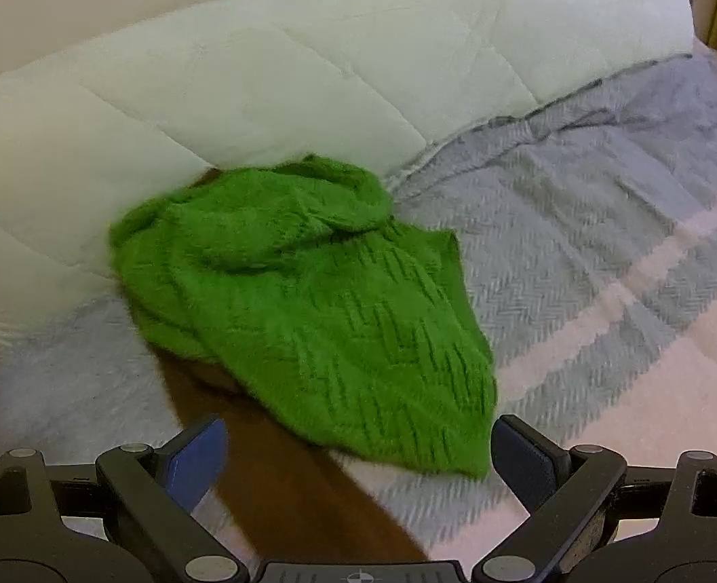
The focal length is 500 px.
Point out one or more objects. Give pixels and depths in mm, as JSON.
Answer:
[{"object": "white quilted cushion", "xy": [239, 83], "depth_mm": 467}, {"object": "green knit sweater", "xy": [313, 307], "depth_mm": 431}, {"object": "brown garment", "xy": [286, 483], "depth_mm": 366}]

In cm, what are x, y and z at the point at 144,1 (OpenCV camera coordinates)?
(-24.9, -34.4, 47.6)

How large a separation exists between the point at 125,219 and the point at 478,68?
0.456 m

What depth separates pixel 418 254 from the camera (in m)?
0.489

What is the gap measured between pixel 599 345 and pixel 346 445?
26.2cm

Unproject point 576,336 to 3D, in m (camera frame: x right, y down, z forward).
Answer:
(0.212, 0.043, 0.453)

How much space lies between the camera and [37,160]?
0.398m

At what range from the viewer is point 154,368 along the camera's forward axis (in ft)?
1.434

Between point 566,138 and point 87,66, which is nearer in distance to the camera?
point 87,66

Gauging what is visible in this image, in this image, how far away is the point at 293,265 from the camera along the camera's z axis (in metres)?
0.454

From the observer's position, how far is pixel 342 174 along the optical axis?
525mm

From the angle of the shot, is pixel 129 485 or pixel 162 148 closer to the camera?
pixel 129 485

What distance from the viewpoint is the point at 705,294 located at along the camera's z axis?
471 mm

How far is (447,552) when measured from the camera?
33.1cm

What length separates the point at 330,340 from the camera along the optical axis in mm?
410

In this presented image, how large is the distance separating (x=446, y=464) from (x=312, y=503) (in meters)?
0.107

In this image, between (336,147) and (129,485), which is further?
(336,147)

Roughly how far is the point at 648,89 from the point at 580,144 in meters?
0.242
